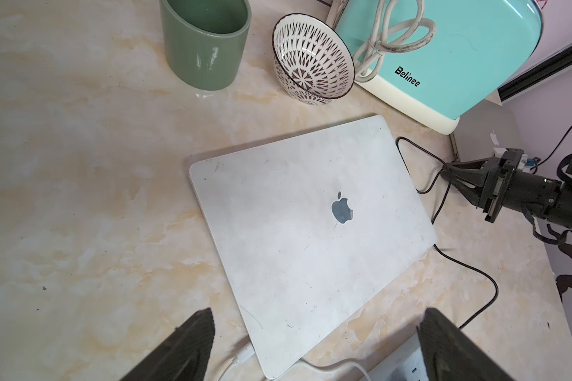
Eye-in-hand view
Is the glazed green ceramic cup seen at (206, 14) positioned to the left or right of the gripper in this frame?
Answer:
left
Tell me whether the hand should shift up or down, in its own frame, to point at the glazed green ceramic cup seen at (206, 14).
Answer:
up
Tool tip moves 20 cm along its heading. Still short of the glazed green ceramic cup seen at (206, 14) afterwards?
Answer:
yes
